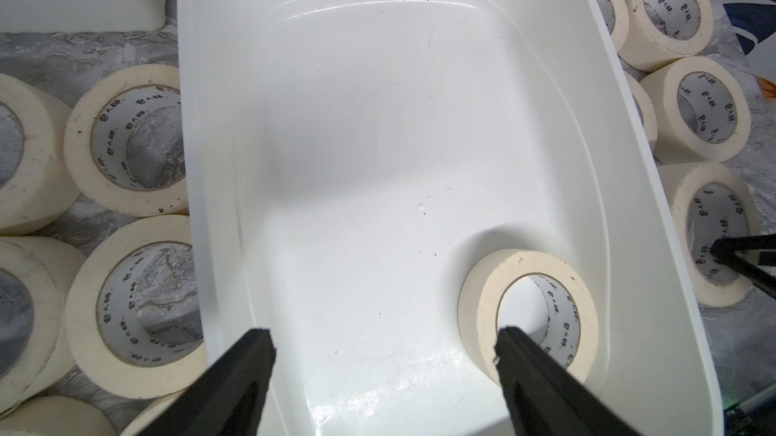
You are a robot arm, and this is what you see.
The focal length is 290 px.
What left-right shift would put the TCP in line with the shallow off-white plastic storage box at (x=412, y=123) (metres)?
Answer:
right: 0.028 metres
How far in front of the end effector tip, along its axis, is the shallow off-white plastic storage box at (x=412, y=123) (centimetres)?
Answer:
approx. 22.4 centimetres
